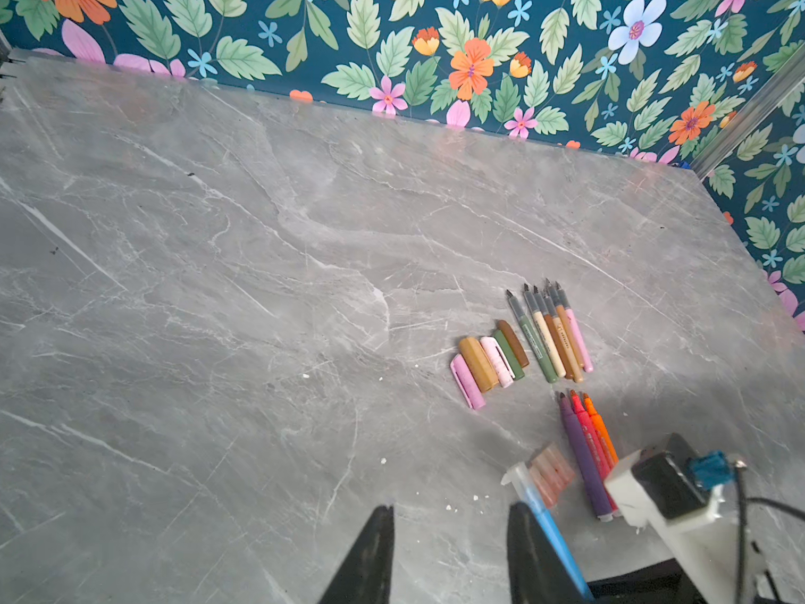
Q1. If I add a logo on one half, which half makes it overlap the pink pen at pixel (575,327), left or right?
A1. right

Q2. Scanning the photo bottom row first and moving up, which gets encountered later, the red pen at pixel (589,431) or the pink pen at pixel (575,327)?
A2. the pink pen

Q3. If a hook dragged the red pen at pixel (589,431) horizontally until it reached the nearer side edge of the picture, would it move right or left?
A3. right

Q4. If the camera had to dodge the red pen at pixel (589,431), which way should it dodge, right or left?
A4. left

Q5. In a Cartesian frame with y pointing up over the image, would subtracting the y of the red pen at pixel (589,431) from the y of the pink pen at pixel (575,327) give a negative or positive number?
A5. positive

